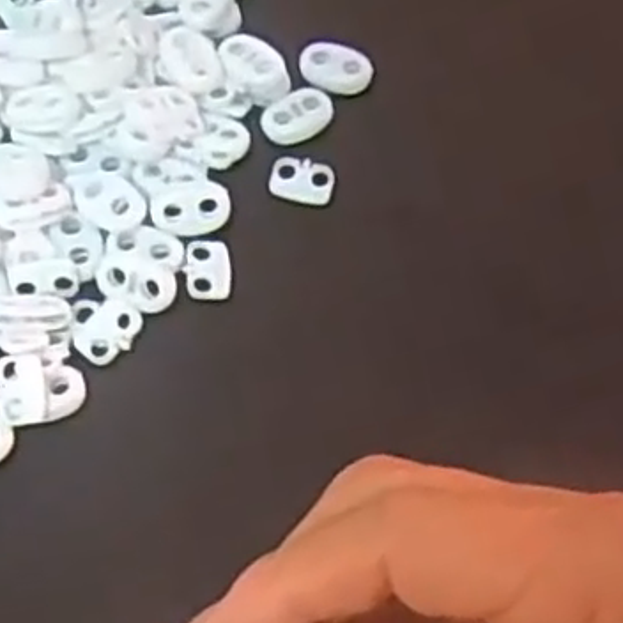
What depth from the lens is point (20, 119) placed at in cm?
33.2

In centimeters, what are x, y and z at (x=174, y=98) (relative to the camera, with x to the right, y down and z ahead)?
(-4.0, -6.2, 33.8)

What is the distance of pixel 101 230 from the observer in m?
0.326

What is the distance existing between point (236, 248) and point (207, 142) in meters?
0.035

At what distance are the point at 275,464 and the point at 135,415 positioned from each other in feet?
0.133

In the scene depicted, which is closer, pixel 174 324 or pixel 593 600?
pixel 593 600

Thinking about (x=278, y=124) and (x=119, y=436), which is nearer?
(x=119, y=436)

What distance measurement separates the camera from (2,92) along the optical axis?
1.095 feet

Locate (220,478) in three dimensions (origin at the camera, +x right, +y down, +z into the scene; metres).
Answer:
(-0.025, 0.046, 0.311)

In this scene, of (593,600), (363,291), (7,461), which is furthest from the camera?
(363,291)

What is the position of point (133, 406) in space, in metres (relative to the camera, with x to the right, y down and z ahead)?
(-0.049, 0.026, 0.311)

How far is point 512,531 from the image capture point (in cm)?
18.1

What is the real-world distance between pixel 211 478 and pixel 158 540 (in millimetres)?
22

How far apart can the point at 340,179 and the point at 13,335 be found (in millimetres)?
105

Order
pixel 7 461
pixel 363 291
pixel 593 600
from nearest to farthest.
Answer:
pixel 593 600 → pixel 7 461 → pixel 363 291

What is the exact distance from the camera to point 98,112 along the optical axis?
33.7 centimetres

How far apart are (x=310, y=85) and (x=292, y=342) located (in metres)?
0.084

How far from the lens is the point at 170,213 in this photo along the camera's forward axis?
328 millimetres

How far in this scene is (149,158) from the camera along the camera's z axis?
0.334 m

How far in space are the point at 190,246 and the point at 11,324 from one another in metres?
0.054

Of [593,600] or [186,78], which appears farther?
[186,78]

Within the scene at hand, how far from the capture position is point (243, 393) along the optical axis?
31.6 centimetres

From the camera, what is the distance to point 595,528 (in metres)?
0.180
